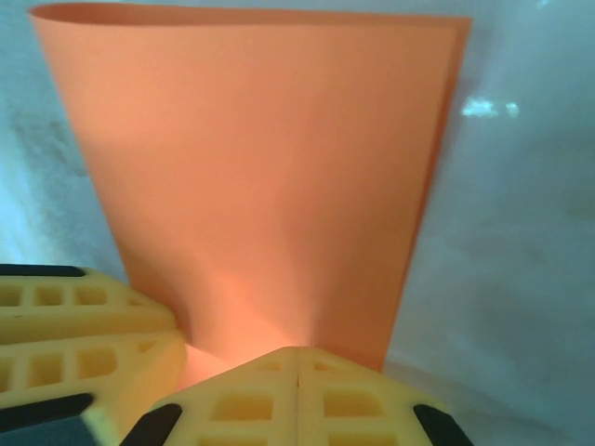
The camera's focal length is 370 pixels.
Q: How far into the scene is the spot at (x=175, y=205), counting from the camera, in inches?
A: 4.3
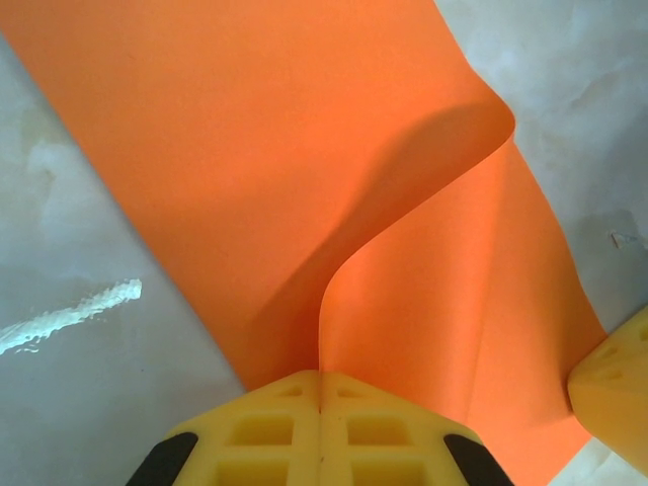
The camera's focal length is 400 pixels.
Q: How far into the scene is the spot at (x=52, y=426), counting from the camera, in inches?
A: 3.2
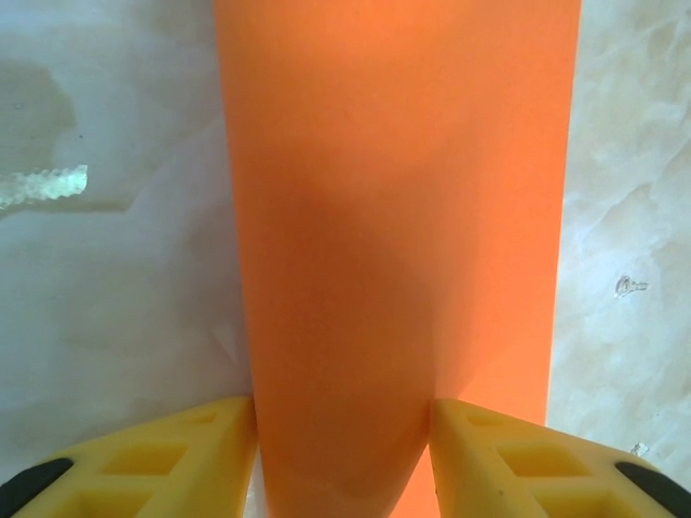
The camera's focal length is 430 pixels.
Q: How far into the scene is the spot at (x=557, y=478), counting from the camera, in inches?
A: 2.4
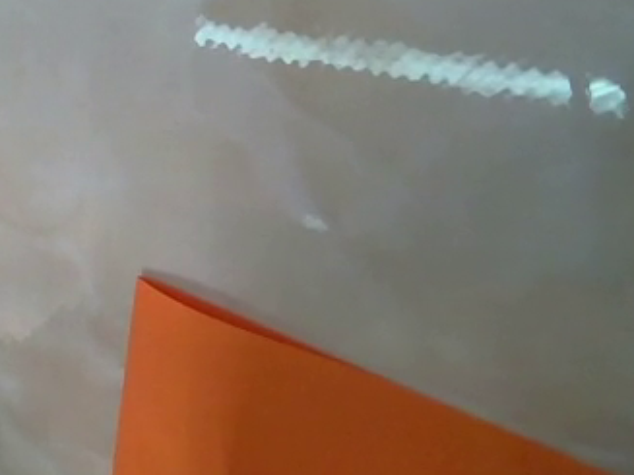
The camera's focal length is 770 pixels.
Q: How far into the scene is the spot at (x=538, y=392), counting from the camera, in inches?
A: 2.8
